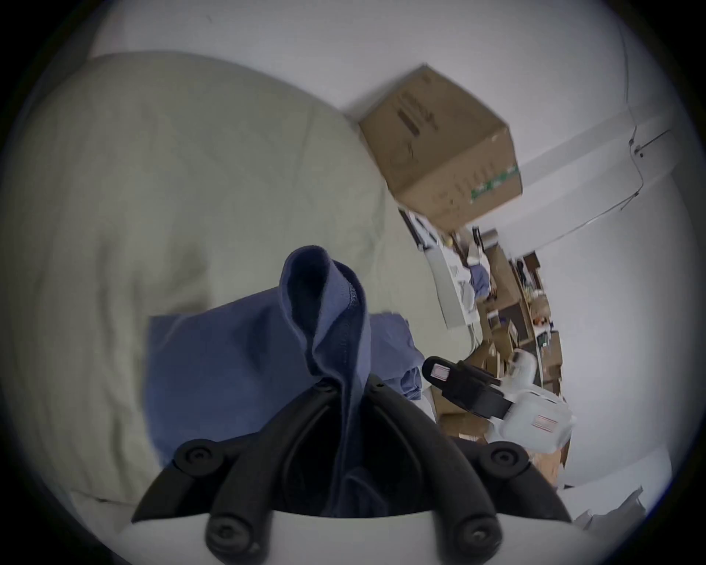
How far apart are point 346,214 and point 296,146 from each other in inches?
8.59

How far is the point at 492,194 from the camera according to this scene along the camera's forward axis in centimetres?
74.9

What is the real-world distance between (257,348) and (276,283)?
98 mm

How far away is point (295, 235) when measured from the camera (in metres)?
0.325

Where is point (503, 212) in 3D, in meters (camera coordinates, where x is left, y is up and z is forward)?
(-1.789, 0.851, 1.991)

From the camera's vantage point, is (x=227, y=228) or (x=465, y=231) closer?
(x=227, y=228)

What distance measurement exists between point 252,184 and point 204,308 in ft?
0.727

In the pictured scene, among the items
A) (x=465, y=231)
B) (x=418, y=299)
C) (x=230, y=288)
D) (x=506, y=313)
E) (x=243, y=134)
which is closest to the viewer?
(x=230, y=288)

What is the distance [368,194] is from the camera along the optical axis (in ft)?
1.874

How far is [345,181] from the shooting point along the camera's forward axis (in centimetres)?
51.0

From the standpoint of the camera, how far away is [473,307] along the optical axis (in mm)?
629

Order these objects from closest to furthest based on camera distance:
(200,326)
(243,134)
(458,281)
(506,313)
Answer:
(200,326), (243,134), (458,281), (506,313)

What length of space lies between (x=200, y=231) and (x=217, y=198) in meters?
0.066

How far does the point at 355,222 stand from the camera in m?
0.462

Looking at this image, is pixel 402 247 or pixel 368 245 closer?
pixel 368 245

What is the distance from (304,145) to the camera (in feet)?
1.482

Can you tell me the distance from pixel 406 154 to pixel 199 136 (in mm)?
688

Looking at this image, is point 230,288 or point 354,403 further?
point 230,288

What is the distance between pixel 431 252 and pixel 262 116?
0.655 metres

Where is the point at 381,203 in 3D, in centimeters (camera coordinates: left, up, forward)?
(-8.6, 24.6, 60.6)

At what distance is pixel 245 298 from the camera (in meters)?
0.231

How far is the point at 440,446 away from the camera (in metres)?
0.049

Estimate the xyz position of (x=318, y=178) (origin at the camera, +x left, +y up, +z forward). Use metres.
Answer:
(0.079, 0.240, 0.434)
